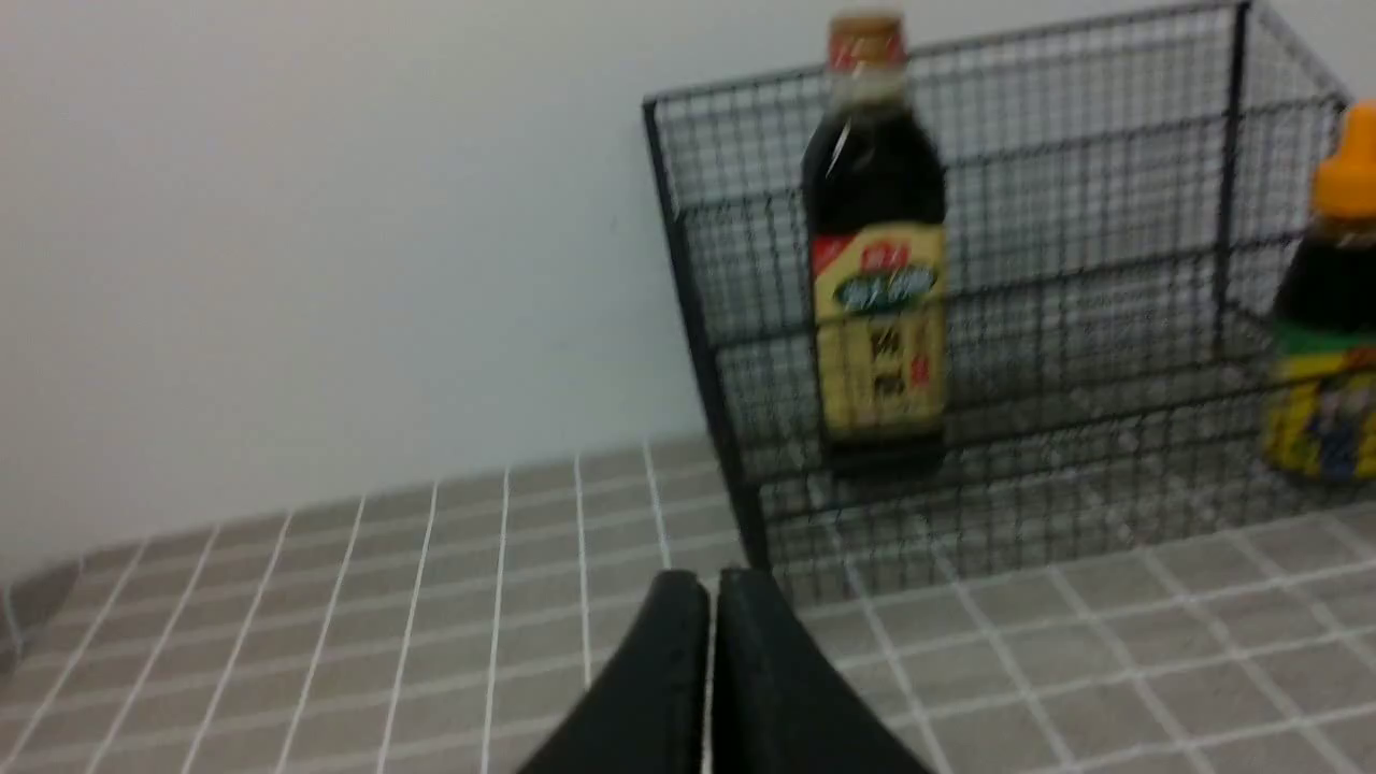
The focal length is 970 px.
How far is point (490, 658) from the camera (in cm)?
49.7
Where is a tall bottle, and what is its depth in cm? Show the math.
Position in the image: (872, 162)
Endpoints: (810, 243), (944, 243)
Size in the image = 944 − 810 = 134 px
True size ≈ 6.3 cm
Distance = focal length × true size ÷ size in the image = 970 × 6.3 ÷ 134 = 45.6 cm
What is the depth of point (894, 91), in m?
0.438
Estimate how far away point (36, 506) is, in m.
0.637
